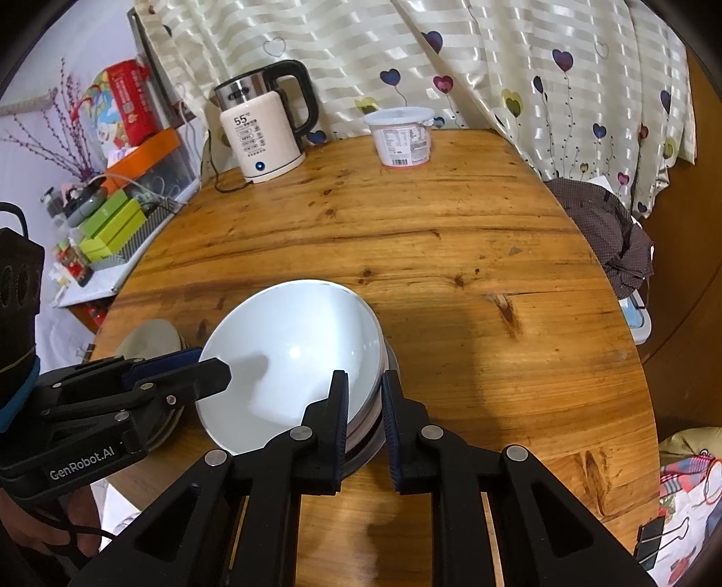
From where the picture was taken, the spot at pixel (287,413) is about 16 cm away.
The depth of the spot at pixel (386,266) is 28 cm.
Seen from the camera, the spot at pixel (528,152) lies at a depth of 53 cm.
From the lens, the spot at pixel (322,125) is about 56 cm away.
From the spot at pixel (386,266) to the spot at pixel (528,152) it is 59 cm.
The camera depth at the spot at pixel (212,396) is 14 cm.
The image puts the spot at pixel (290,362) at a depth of 18 cm.
